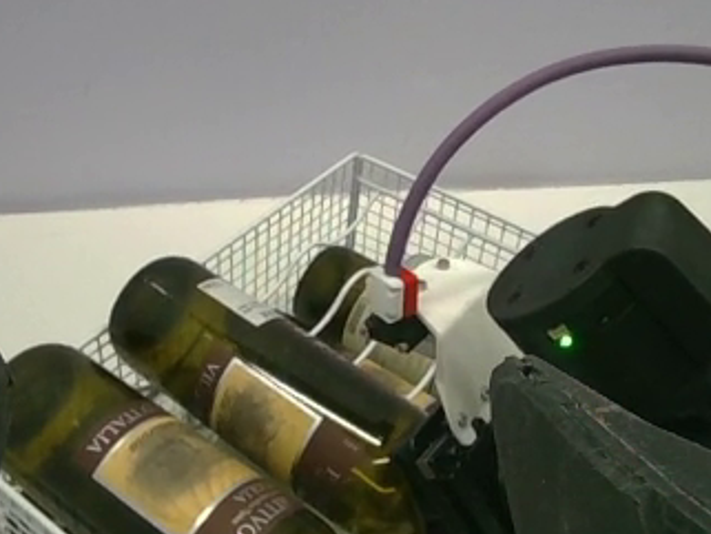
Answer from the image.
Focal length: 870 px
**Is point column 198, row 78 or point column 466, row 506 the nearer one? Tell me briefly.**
That's point column 466, row 506.

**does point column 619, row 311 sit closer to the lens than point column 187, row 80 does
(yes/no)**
Yes.

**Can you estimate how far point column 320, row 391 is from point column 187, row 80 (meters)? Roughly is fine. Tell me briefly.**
Just about 0.44 meters.

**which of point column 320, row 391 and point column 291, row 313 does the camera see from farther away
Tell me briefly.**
Point column 291, row 313 is more distant.

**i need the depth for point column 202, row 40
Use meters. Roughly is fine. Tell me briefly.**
0.77 meters from the camera.

